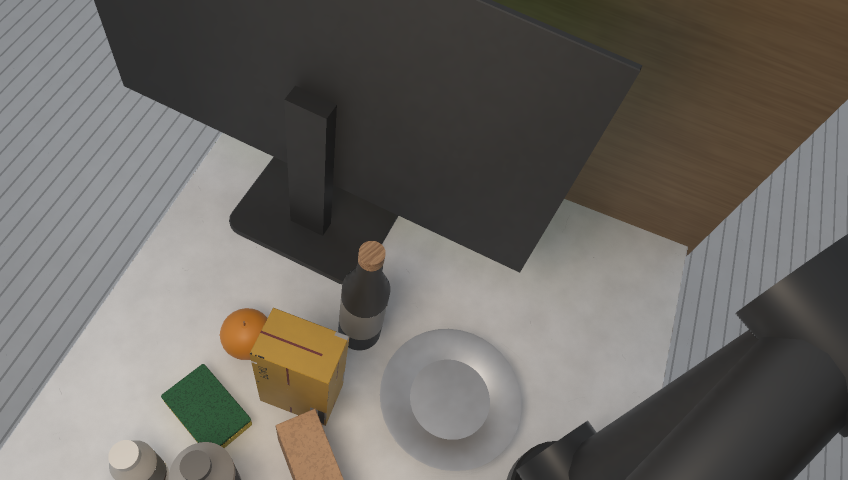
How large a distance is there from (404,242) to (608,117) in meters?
0.46

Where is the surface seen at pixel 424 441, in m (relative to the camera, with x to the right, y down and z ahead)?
(0.001, 0.262, 0.869)

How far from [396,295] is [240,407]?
0.27 m

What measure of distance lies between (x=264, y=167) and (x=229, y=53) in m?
0.28

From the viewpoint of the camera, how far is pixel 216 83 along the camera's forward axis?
0.85 metres

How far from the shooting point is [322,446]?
2.571 ft

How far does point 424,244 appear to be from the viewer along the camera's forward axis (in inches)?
40.45

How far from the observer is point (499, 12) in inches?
22.95

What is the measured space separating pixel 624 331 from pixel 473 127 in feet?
1.51

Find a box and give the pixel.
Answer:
(299, 364)

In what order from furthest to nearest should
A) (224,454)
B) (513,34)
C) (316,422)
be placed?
1. (316,422)
2. (224,454)
3. (513,34)

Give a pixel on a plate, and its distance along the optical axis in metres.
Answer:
(450,399), 0.908 metres

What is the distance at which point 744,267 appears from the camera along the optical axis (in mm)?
1944

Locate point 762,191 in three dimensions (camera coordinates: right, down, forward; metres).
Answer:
(1.064, -0.152, 2.100)

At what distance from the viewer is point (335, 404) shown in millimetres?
886

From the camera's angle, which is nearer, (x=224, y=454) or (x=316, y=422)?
(x=224, y=454)

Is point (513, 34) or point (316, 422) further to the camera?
point (316, 422)

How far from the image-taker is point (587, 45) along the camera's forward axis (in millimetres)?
574

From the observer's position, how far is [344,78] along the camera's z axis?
0.74 meters
